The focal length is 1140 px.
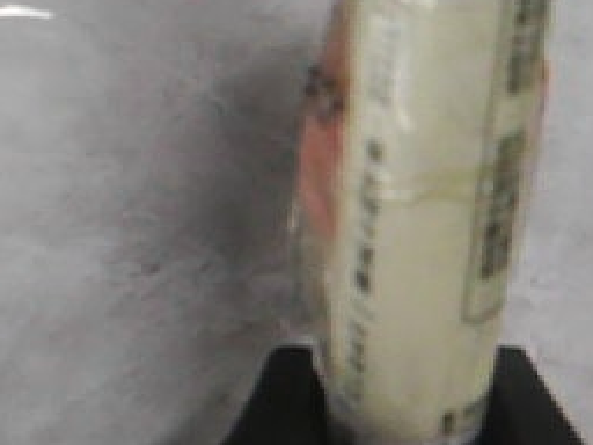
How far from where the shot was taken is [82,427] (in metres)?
0.131

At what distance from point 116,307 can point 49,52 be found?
2.9 cm

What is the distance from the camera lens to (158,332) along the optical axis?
0.132 metres

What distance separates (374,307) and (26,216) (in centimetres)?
4.4

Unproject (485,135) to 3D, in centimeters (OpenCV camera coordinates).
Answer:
(1.5, -0.7, 8.8)

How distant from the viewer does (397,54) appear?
0.086m

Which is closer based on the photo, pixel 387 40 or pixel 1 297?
pixel 387 40

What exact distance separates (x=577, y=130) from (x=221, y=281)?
0.053 m

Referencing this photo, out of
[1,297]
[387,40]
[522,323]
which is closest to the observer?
[387,40]

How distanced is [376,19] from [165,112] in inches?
1.72

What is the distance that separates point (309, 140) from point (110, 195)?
2.8 centimetres

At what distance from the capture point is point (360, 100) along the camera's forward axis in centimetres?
9.1

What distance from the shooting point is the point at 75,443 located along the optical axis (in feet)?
0.430

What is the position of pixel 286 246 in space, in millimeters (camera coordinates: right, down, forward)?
(-1, 3, 136)

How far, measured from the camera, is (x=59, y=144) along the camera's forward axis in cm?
12.1

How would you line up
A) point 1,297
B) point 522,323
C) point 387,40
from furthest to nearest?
point 522,323 → point 1,297 → point 387,40

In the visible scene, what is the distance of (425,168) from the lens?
0.089 metres

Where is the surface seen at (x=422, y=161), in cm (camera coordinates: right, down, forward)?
(1.0, -0.5, 8.9)

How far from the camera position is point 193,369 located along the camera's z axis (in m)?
0.135

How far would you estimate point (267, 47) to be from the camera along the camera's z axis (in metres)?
0.129

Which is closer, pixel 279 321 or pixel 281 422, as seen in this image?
pixel 281 422

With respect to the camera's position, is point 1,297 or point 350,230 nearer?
point 350,230
